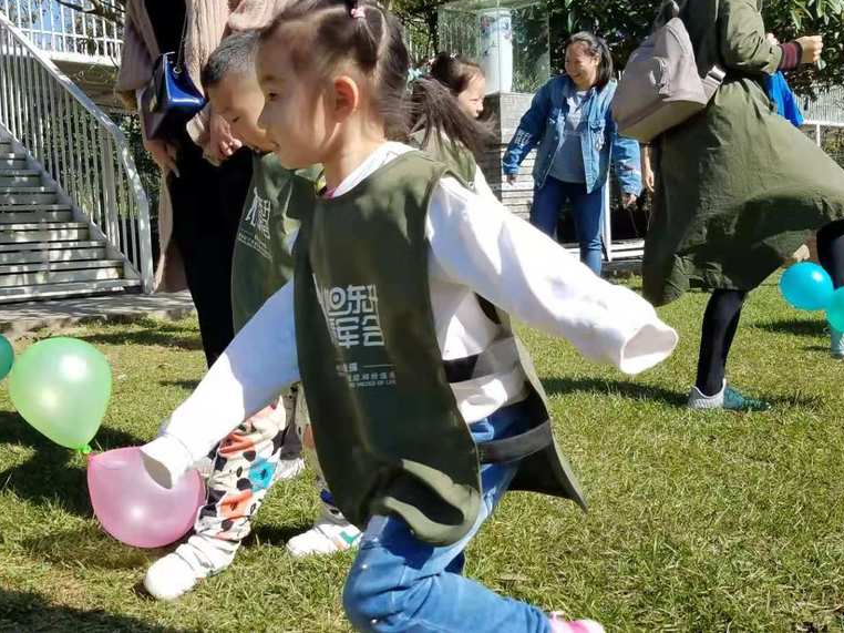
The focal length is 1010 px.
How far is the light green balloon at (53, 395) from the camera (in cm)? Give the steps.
Opposite edges: (68, 337), (68, 449)
Actual size ~ 27.2 cm
Size in pixels = 449 - 337 = 112 px
Depth = focal length * actual size / size in pixels = 1010 * 27.2 / 112 = 245.3 cm
